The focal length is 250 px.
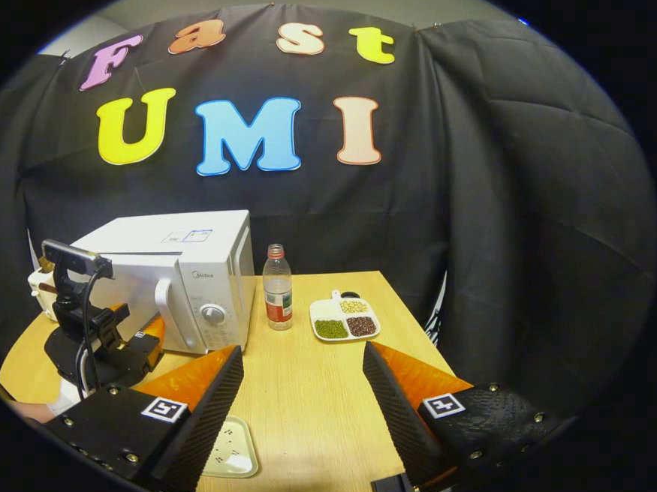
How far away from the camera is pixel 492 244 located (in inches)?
24.17

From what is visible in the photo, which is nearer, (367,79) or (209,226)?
(209,226)

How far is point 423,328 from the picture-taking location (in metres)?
0.951

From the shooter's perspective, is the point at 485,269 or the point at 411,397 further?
the point at 485,269

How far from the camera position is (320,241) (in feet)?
2.738

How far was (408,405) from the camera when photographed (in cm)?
7.5

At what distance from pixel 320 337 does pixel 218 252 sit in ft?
0.944

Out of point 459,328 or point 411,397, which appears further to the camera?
point 459,328

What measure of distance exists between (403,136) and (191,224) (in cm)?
75.7

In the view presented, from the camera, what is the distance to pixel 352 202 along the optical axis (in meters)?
0.810

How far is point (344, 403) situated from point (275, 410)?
4.46 inches

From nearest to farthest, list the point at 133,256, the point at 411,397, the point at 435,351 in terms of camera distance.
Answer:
the point at 411,397 → the point at 133,256 → the point at 435,351

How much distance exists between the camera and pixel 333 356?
0.430 metres

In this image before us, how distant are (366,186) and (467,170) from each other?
0.354 meters

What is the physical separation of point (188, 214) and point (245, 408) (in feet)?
1.728

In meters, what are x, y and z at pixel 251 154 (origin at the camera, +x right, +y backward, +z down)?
(-0.241, -0.693, -0.335)

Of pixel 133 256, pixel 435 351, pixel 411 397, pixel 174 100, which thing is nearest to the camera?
pixel 411 397

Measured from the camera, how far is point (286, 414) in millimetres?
290

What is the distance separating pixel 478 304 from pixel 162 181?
1139 mm

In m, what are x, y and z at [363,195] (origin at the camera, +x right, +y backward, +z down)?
(0.121, -0.807, -0.197)

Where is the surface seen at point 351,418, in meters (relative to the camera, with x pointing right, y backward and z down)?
(0.047, -0.286, 0.308)

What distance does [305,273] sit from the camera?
0.857 metres

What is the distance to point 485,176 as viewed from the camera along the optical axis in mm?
599
